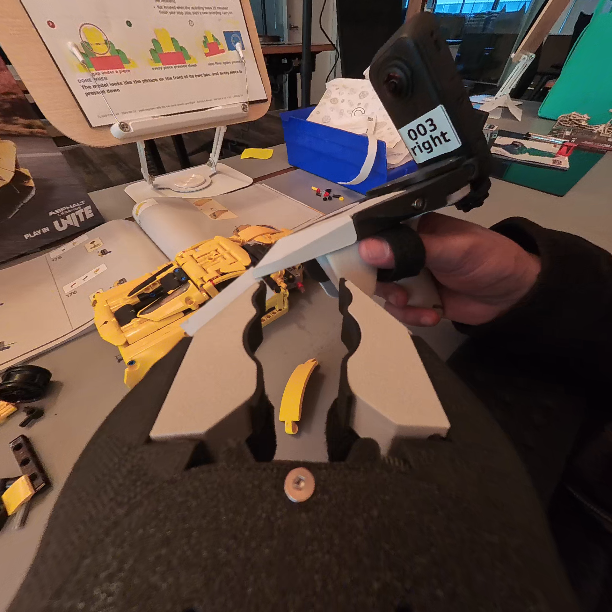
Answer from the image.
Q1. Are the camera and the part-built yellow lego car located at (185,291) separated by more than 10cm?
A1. yes

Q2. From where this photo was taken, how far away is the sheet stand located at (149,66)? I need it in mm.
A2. approx. 362mm

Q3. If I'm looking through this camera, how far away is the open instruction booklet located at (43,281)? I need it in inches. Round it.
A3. approx. 13in

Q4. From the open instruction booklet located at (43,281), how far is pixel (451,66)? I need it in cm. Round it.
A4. approx. 48cm

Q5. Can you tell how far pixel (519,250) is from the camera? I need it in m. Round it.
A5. approx. 0.17m

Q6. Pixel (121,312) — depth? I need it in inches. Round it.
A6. approx. 9in

